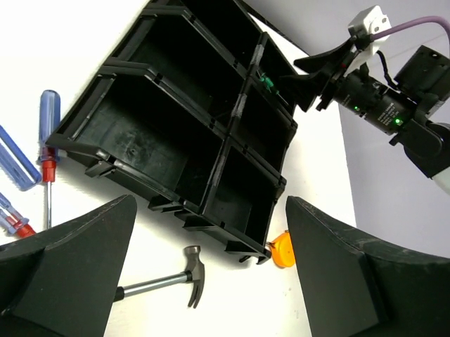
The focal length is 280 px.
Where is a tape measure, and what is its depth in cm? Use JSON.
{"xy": [280, 252], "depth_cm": 50.1}
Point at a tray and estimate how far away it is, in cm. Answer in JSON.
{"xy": [190, 133], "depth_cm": 38.2}
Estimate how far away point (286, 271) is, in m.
0.53
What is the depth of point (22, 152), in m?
0.29
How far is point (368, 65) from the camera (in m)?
0.84
